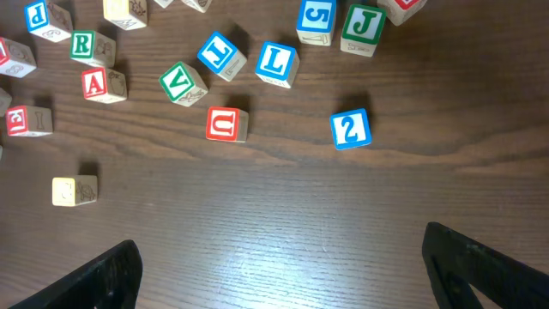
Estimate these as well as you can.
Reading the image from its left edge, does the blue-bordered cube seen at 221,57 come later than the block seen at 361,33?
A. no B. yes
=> A
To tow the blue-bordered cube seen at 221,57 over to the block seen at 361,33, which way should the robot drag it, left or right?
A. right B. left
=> A
